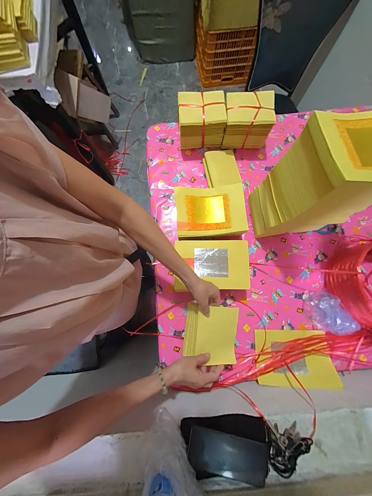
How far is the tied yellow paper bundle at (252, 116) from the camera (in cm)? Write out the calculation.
Edges: (249, 92), (249, 149)
Real size ≈ 21.4 cm
Apparent size = 149 - 92 = 57 px
Focal length ≈ 180 px
Distance from the camera = focal length · real size / apparent size = 180 · 21.4 / 57 = 67.6 cm
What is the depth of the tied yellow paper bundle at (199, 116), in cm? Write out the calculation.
Edges: (203, 91), (203, 148)
Real size ≈ 21.2 cm
Apparent size = 148 - 91 = 57 px
Distance from the camera = focal length · real size / apparent size = 180 · 21.2 / 57 = 66.9 cm
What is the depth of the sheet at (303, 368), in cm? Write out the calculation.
Edges: (256, 379), (342, 381)
Real size ≈ 27.2 cm
Apparent size = √((342 - 256)² + (381 - 379)²) = 86 px
Distance from the camera = focal length · real size / apparent size = 180 · 27.2 / 86 = 56.9 cm
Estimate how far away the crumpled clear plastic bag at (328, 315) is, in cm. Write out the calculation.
Edges: (310, 293), (344, 334)
Real size ≈ 17.1 cm
Apparent size = √((344 - 310)² + (334 - 293)²) = 53 px
Distance from the camera = focal length · real size / apparent size = 180 · 17.1 / 53 = 58.1 cm
